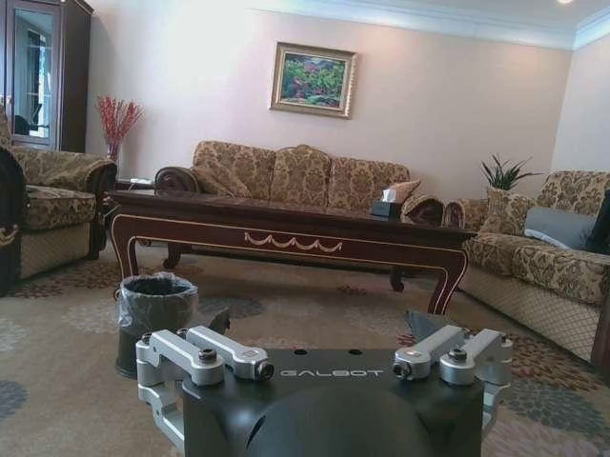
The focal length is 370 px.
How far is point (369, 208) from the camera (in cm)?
324.7
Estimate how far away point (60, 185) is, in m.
2.178
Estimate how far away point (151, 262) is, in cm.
249.8
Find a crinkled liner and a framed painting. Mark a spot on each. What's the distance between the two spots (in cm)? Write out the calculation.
Crinkled liner: pixel (159, 300), depth ≈ 108.3 cm
Framed painting: pixel (315, 78), depth ≈ 365.3 cm
Offset across the image ≈ 178.8 cm
Depth offset = 365.3 - 108.3 = 257.0 cm
Distance = sqrt(offset across the image^2 + depth offset^2) = sqrt(178.8^2 + 257.0^2) = 313.1 cm
